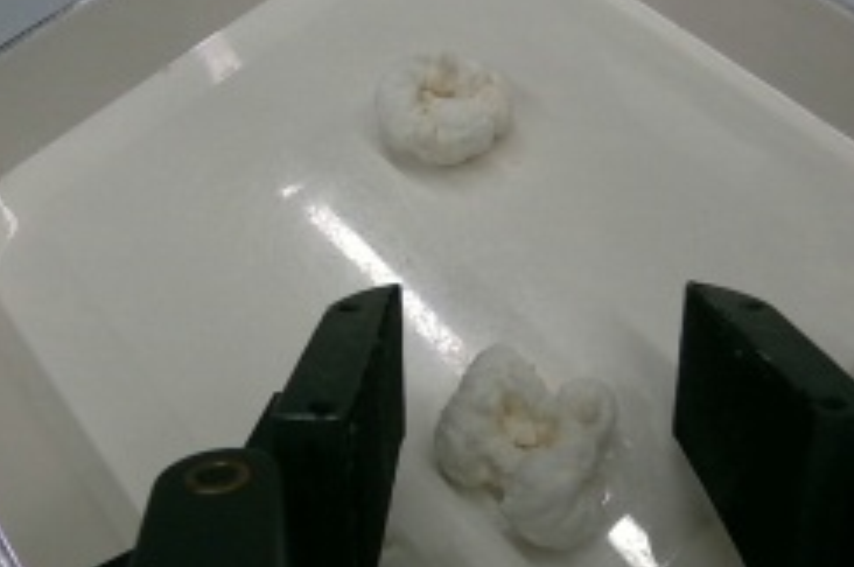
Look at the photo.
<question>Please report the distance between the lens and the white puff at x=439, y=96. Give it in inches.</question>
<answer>roughly 5.2 in</answer>
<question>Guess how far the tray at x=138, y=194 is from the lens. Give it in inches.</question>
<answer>roughly 5.6 in</answer>
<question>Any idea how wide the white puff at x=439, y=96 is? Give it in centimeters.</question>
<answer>roughly 2.3 cm</answer>
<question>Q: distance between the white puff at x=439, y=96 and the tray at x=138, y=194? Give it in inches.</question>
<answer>roughly 2.4 in</answer>
